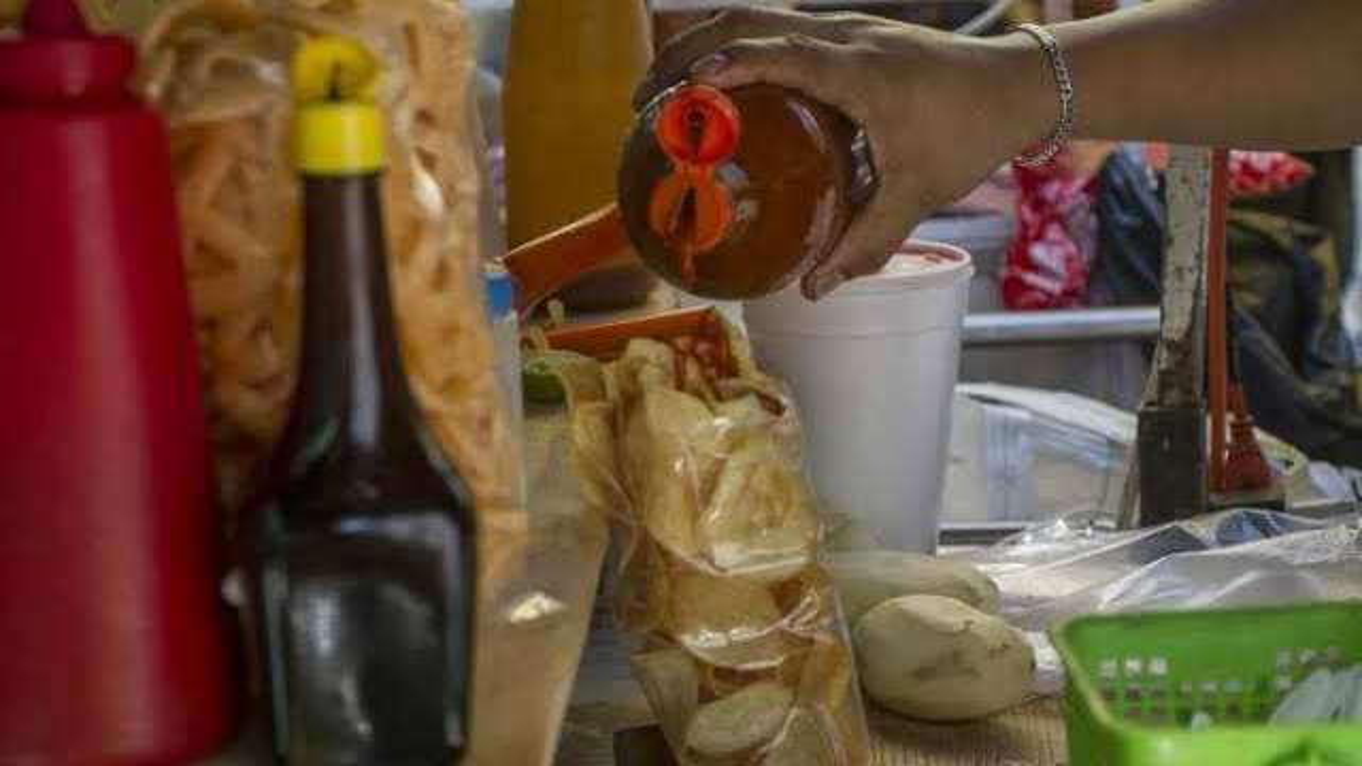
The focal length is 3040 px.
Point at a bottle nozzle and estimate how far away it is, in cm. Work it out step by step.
Position in the image: (699, 126)
Opposite edges: (658, 115), (737, 137)
Apparent span = sqrt((737 - 658)^2 + (137 - 115)^2) = 82 px
Physical span ≈ 3.0 cm
Distance from the camera = focal length * physical span / apparent span = 3040 * 3.0 / 82 = 111.2 cm
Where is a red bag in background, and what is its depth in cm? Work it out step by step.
Position in the image: (1052, 237)
Opposite edges: (1039, 307), (1067, 152)
Apparent span = sqrt((1067 - 1039)^2 + (307 - 152)^2) = 158 px
Physical span ≈ 13.7 cm
Distance from the camera = focal length * physical span / apparent span = 3040 * 13.7 / 158 = 263.6 cm
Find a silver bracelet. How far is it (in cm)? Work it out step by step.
Position in the image: (1065, 98)
Opposite edges: (1045, 28), (1052, 158)
Apparent span = sqrt((1052 - 1045)^2 + (158 - 28)^2) = 130 px
Physical span ≈ 5.5 cm
Distance from the camera = focal length * physical span / apparent span = 3040 * 5.5 / 130 = 128.6 cm
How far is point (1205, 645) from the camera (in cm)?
104.0
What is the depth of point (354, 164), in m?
0.838
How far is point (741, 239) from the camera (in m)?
1.155
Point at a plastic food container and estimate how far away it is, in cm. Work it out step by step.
Position in the image: (875, 386)
Opposite edges: (871, 277), (884, 543)
Apparent span = sqrt((884 - 871)^2 + (543 - 277)^2) = 266 px
Physical span ≈ 11.9 cm
Distance from the camera = focal length * physical span / apparent span = 3040 * 11.9 / 266 = 136.0 cm
